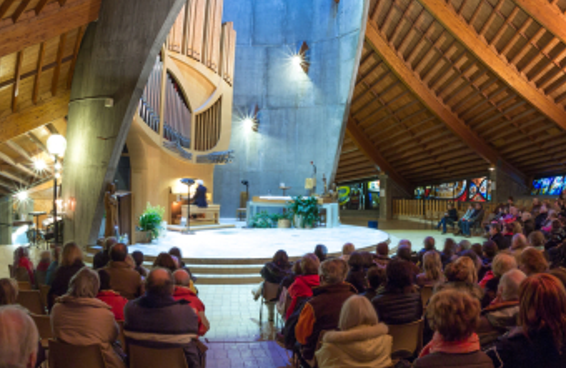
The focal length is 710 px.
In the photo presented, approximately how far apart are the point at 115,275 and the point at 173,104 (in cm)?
1084

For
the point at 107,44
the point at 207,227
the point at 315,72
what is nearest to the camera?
the point at 107,44

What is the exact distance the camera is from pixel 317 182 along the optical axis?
1941 centimetres

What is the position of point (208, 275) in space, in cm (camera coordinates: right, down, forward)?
(-101, 128, 1075)

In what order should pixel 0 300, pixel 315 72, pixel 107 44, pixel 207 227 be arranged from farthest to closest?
pixel 315 72 > pixel 207 227 > pixel 107 44 > pixel 0 300

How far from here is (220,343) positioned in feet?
22.6

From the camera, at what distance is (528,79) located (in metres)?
16.8

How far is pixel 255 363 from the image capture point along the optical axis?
6.12 metres

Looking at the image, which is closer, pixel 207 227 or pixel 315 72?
pixel 207 227

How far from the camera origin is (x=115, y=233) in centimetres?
1290

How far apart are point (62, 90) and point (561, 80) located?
10.9 metres

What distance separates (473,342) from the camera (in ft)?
10.1

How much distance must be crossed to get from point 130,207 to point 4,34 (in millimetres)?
6545

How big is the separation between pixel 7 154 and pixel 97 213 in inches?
171

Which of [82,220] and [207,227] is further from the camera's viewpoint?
[207,227]

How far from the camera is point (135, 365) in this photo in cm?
452

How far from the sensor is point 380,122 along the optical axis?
2337 cm

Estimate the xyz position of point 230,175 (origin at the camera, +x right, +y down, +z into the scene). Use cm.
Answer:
(-134, -26, 1984)

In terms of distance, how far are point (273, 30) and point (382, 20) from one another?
3077mm

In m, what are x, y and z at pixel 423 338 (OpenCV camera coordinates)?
(0.97, 1.05, 4.90)

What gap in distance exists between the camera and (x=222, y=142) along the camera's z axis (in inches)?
689

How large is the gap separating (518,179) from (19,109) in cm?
1553

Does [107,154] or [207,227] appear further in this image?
[207,227]
